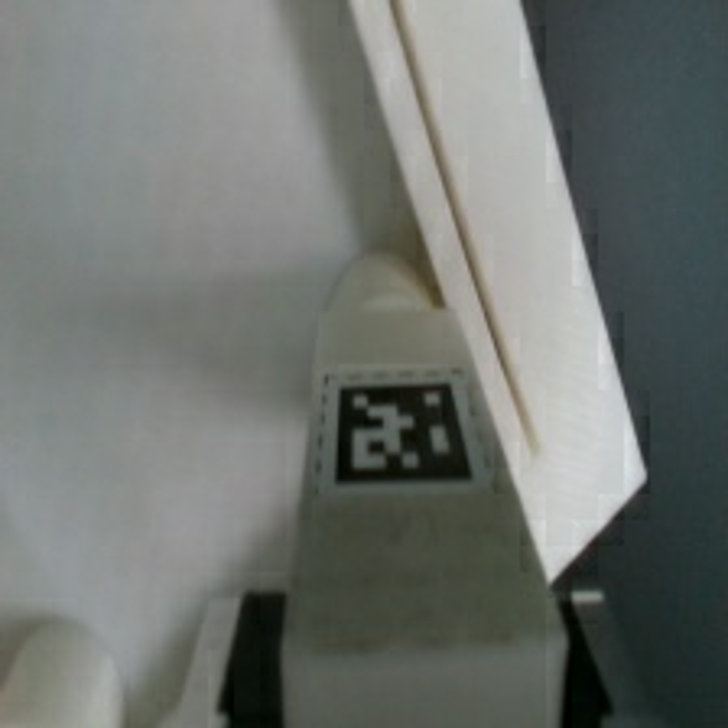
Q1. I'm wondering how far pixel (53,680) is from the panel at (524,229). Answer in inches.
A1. 5.9 in

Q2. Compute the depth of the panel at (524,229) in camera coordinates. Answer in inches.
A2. 4.7 in

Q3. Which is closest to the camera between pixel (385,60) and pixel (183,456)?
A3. pixel (385,60)

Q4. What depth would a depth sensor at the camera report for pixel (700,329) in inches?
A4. 5.9 in

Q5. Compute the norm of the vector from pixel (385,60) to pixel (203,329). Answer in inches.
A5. 2.6 in

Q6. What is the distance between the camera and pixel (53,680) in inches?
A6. 5.9 in

